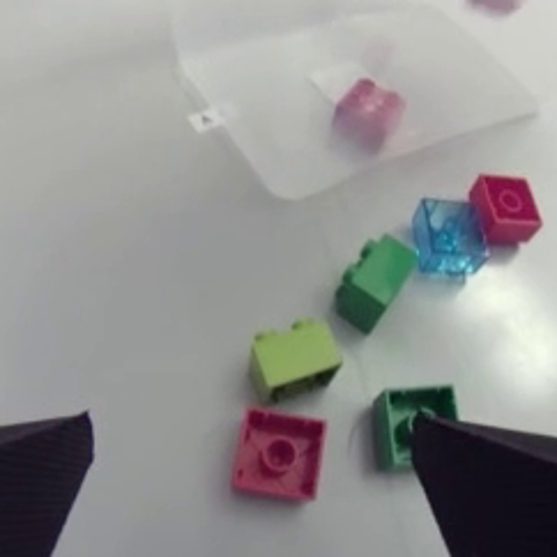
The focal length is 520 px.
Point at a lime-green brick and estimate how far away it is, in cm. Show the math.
Location: (295, 355)
Endpoints: (253, 371), (334, 346)
Size in pixels = sqrt((334 - 253)**2 + (371 - 346)**2) = 85 px
Real size ~ 3.3 cm
Distance = focal length * real size / size in pixels = 520 * 3.3 / 85 = 20.2 cm
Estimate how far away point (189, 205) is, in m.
0.26
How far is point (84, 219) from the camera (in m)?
0.26
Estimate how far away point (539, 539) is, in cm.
6.0
